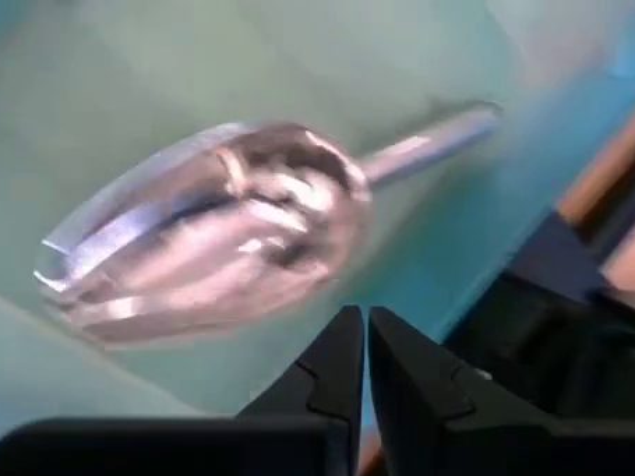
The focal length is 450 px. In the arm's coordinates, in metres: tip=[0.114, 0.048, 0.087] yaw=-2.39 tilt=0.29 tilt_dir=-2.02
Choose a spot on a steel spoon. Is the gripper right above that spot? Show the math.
Steel spoon: at (217, 222)
Where the gripper would land: (307, 255)
Error right in the image ≈ -0.032 m
Error up in the image ≈ 0.017 m
Image right, in the arm's axes = (cos(yaw), sin(yaw)) = (cos(-2.39), sin(-2.39)) = (-0.731, -0.683)
Image up, in the arm's axes = (-sin(yaw), cos(yaw)) = (0.683, -0.731)
Move = error right × image right + error up × image up = -0.032 × (-0.731, -0.683) + 0.017 × (0.683, -0.731) = (0.035, 0.009) m
New position = tip + move = (0.114, 0.048) + (0.035, 0.009) = (0.149, 0.057) m
Length of the move = √(0.035² + 0.009²) = 0.036 m
Lined up (within 0.02 m)? 0.036 ≥ 0.02, so no
